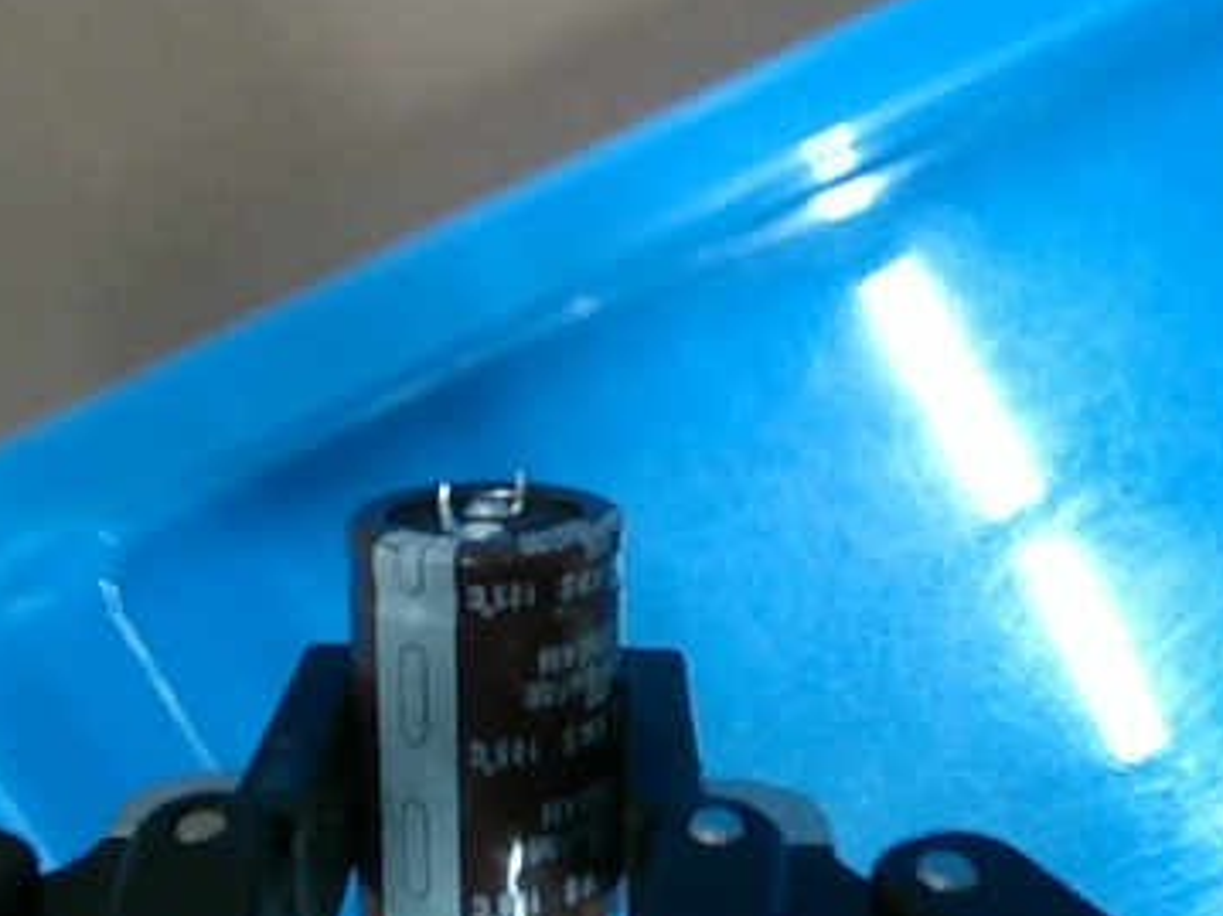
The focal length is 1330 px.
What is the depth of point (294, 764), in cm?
13.2
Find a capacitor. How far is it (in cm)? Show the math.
Pixel: (482, 583)
Endpoints: (359, 728), (621, 728)
Span in the image = 621 - 359 = 262 px
True span ≈ 2.7 cm
Distance from the camera = focal length * true span / span in the image = 1330 * 2.7 / 262 = 13.7 cm
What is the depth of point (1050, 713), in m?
0.20
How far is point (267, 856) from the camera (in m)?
0.12
